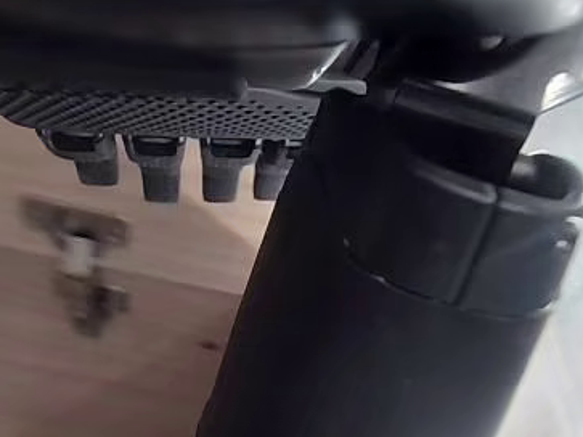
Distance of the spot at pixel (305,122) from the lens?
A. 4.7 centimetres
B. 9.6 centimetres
B
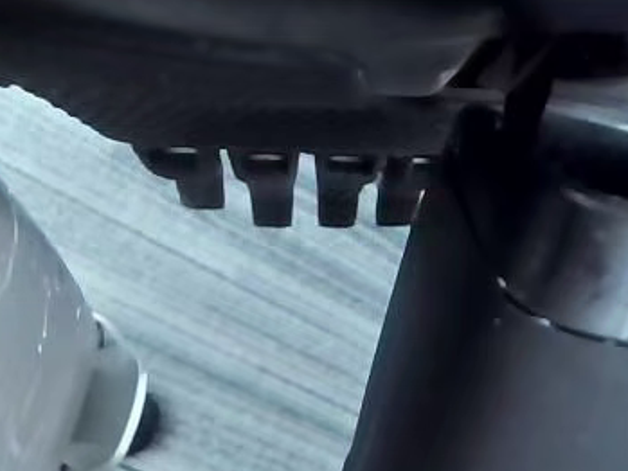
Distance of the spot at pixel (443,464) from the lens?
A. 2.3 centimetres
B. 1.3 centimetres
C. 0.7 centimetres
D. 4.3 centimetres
D
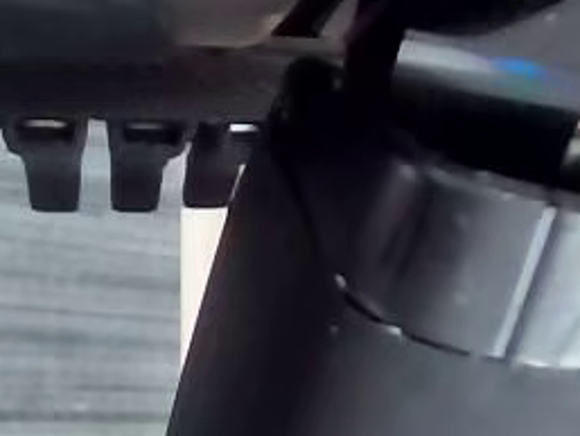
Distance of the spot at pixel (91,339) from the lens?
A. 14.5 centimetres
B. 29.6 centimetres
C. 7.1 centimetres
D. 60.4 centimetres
D
